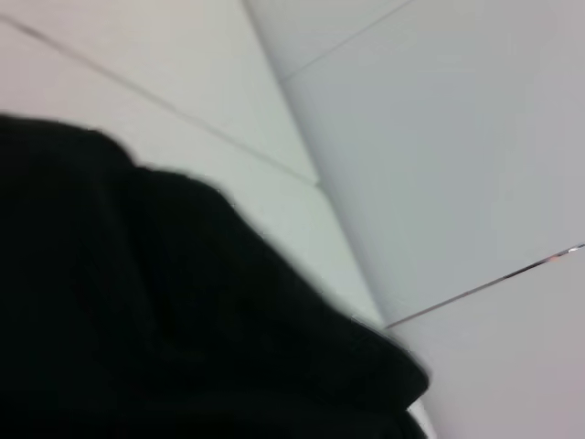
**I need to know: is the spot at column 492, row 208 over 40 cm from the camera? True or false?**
True

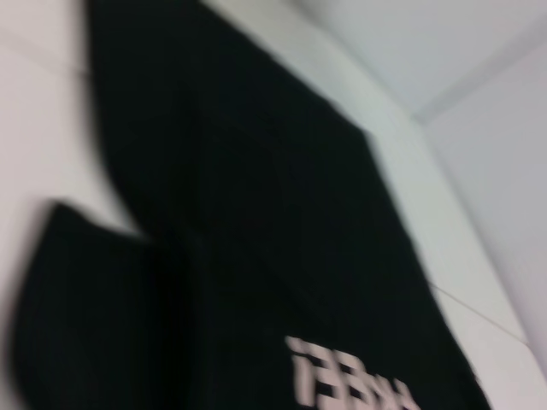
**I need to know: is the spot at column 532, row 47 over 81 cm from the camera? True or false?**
True

